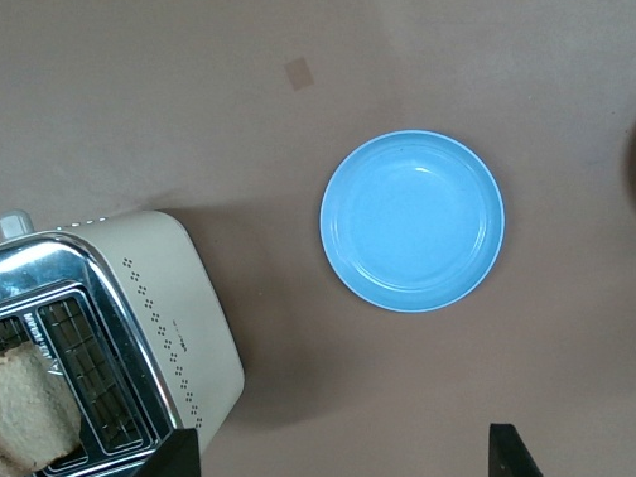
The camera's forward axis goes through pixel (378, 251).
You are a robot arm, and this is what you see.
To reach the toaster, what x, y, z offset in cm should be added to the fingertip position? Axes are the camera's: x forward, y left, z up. (22.5, 20.3, 2.7)
